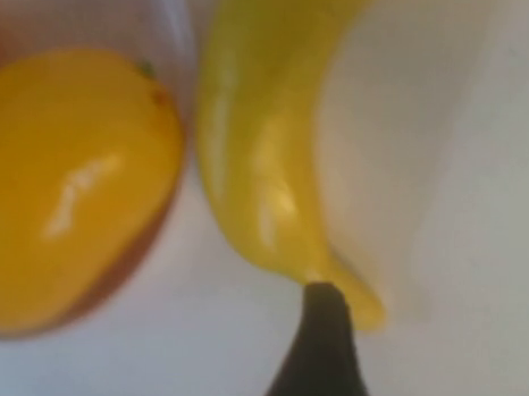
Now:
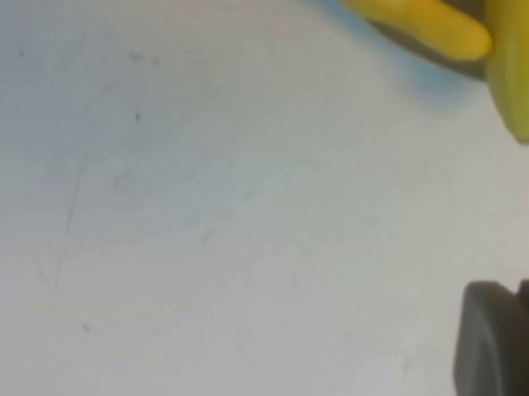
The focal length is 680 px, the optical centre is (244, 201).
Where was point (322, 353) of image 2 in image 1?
out of view
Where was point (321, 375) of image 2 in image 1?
out of view
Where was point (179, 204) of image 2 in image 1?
out of view
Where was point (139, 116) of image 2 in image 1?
out of view
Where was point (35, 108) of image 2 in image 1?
out of view
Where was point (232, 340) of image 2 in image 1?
out of view
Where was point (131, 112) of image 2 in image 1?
out of view
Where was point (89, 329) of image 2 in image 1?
out of view
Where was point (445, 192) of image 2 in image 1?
out of view
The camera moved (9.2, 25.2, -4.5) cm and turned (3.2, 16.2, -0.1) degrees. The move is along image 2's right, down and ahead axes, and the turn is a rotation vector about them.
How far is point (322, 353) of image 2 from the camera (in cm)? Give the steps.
Match in image 1: out of view, so can't triangulate
Depth by eye ≈ 29.0 cm
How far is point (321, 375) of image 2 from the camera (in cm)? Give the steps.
Match in image 1: out of view, so can't triangulate
Depth by eye ≈ 29.0 cm
